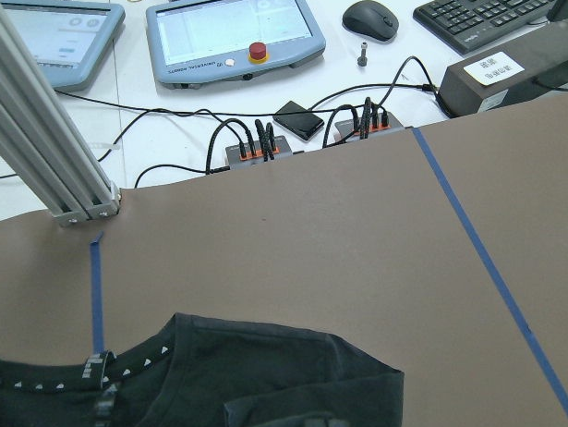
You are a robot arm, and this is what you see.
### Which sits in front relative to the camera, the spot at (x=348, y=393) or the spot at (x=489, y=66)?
the spot at (x=348, y=393)

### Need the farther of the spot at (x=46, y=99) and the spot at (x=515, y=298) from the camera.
the spot at (x=515, y=298)

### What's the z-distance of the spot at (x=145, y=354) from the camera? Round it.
40 cm

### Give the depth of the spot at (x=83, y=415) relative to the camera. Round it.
38 cm

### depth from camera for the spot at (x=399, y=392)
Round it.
38 cm

